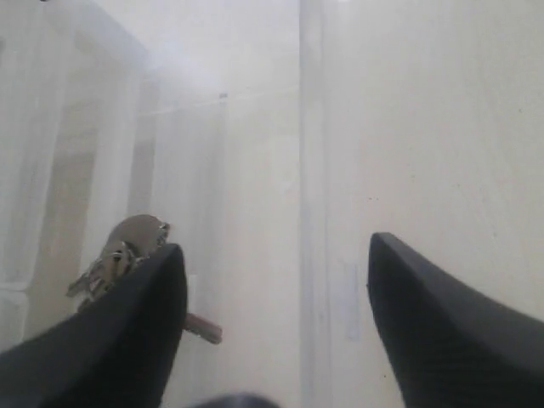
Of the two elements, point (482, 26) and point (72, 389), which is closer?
point (72, 389)

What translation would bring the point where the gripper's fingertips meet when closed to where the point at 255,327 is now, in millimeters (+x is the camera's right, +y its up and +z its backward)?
(-12, -64, -164)

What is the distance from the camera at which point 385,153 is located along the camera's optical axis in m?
0.28

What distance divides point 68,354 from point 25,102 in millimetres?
184

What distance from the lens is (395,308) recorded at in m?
0.10

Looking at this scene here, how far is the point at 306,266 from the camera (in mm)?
278

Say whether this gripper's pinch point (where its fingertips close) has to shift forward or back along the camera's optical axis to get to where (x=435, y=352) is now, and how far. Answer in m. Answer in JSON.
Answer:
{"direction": "back", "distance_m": 0.044}

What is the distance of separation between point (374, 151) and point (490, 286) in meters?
0.11

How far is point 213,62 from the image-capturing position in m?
0.37

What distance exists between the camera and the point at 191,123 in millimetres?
348

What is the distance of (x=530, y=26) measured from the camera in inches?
10.60

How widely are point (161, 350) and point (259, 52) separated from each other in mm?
296

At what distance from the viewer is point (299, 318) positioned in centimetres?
27.1

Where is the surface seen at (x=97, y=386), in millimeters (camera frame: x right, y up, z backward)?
(-27, -32, -67)

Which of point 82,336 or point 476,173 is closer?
point 82,336

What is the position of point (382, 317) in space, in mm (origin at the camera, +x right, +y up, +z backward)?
(28, -33, -106)

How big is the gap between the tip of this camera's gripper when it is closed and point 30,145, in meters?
0.16

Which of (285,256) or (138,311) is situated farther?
(285,256)

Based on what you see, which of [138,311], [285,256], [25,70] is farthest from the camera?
[285,256]

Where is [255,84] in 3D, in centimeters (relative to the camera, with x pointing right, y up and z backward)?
(-1.2, 8.3, -34.8)

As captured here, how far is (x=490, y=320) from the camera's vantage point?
7.9cm

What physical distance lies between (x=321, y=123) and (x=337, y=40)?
70 millimetres

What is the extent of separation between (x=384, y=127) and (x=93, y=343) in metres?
0.25

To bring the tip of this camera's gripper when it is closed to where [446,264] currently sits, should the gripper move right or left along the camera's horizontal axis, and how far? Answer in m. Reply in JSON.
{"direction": "right", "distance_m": 0.102}

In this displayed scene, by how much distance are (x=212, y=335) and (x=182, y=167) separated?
0.13 metres

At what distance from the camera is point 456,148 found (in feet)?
0.87

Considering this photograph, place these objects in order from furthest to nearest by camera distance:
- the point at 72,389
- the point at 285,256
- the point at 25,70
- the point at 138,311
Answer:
the point at 285,256
the point at 25,70
the point at 138,311
the point at 72,389
